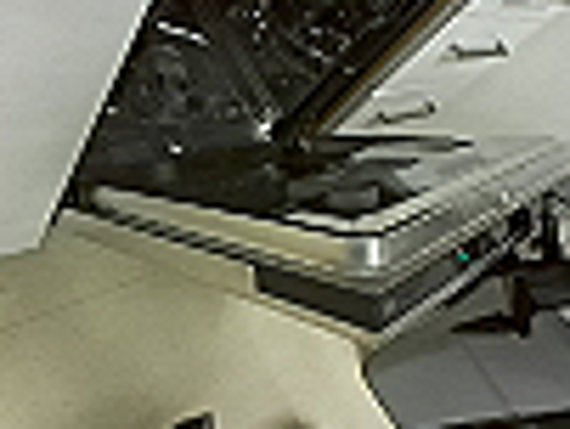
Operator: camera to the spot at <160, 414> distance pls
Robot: approx. 39.2 inches
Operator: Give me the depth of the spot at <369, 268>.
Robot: approx. 17.1 inches
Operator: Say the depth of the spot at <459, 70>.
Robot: approx. 51.7 inches
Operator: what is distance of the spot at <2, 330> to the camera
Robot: approx. 36.3 inches
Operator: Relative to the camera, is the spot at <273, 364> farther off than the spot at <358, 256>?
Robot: yes
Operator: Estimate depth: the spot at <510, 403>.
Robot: approx. 43.4 inches
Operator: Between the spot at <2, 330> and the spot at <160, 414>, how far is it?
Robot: approx. 13.0 inches
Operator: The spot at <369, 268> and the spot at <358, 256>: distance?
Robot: approx. 0.5 inches
